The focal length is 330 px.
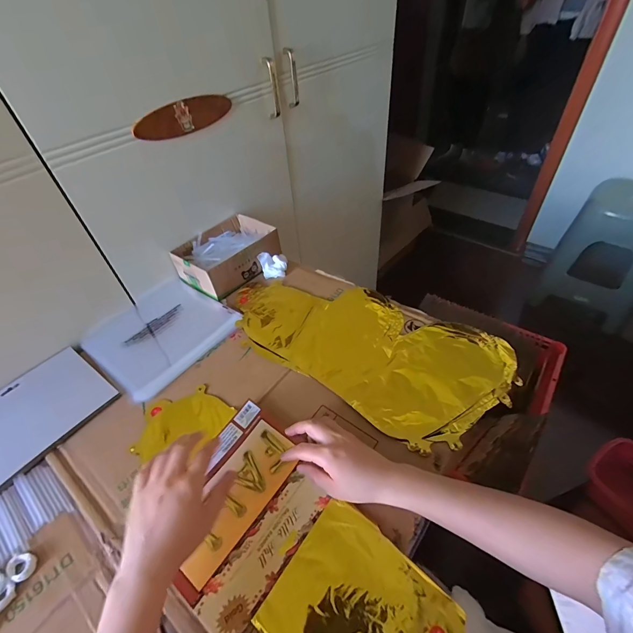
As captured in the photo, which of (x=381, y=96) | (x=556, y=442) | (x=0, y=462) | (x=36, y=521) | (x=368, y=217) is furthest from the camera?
(x=556, y=442)

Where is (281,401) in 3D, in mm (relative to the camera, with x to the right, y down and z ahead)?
(-49, 120, 468)

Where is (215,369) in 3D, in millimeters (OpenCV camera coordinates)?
(-159, 84, 521)

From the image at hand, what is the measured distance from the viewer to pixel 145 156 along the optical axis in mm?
612

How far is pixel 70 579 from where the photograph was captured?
0.346 metres

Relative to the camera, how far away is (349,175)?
1.307 meters

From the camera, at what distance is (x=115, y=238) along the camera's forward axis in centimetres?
61.2

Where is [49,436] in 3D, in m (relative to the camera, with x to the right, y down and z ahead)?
(-0.369, 0.166, 0.458)

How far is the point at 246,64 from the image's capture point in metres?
0.624

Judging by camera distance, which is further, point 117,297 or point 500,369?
point 117,297

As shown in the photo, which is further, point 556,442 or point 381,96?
point 556,442

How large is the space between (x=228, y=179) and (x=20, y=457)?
0.588 m

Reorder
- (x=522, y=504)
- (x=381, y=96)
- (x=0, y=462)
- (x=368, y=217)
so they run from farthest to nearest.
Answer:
(x=368, y=217) → (x=381, y=96) → (x=0, y=462) → (x=522, y=504)

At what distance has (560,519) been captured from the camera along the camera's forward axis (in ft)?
1.042

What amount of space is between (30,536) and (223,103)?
0.710 metres

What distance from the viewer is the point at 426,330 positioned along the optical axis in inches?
21.58

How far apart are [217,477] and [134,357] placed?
270 mm

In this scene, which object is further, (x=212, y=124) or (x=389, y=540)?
(x=212, y=124)

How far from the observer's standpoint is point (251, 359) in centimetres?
52.8

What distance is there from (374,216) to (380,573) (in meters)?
1.220

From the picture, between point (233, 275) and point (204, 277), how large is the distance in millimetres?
58

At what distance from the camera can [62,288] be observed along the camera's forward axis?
55.7cm

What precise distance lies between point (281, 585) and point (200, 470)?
13.9 cm
